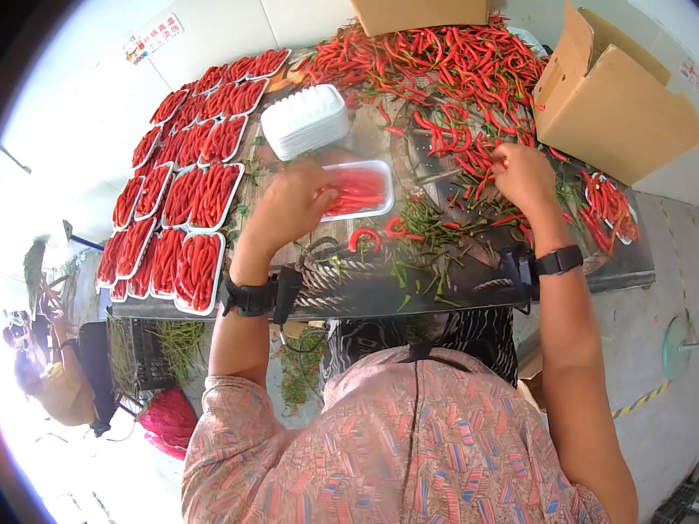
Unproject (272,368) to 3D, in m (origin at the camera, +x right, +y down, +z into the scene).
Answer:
(-0.348, 0.459, 1.080)

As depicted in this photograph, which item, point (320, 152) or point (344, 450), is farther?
point (320, 152)

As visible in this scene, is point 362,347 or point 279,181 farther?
point 362,347

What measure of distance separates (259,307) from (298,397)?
2.787 ft

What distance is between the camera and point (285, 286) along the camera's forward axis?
1.048 feet

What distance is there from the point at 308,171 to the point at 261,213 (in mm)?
73

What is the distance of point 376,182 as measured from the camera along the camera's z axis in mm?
373

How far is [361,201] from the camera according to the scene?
369 mm

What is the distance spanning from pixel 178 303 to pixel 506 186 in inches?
20.31

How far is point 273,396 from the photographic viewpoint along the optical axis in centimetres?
102.8

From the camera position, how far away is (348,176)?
37.5 cm

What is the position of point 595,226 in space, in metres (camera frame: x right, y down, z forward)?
(0.404, -0.068, 0.305)

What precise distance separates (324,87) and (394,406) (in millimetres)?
465

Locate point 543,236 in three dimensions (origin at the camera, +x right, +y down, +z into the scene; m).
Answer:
(0.208, -0.032, 0.237)

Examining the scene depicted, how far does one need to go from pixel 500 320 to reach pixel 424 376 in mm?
294

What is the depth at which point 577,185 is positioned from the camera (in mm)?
336

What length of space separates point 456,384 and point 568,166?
0.436 m

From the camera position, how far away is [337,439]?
194 mm

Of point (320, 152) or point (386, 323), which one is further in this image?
point (386, 323)

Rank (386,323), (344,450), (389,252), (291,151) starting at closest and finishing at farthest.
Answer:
1. (344,450)
2. (389,252)
3. (291,151)
4. (386,323)

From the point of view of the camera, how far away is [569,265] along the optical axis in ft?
0.712

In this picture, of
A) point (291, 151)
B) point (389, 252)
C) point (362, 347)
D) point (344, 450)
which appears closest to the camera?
point (344, 450)

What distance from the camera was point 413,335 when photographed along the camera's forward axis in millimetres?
974
